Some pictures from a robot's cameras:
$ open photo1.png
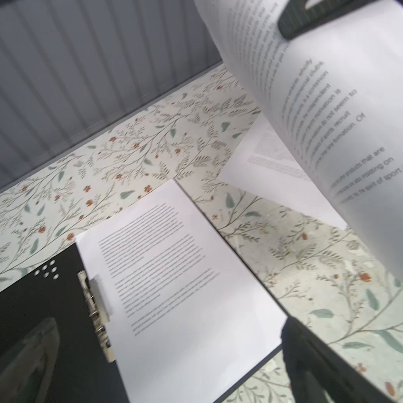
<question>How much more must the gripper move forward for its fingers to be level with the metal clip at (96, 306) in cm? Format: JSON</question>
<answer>{"estimate_cm": 16.6}</answer>
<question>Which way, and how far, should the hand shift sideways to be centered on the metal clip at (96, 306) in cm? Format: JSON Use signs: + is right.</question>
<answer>{"right_cm": -10.0}</answer>
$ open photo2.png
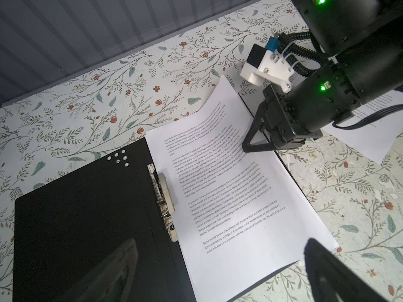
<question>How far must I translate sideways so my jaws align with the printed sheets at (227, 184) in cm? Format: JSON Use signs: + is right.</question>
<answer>{"right_cm": 1.6}</answer>
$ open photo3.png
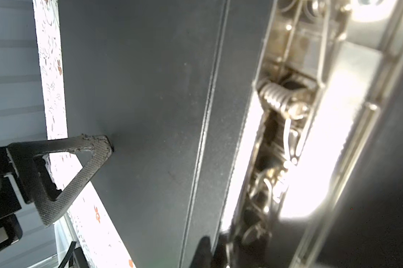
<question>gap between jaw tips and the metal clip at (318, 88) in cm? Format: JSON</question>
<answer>{"estimate_cm": 7.0}</answer>
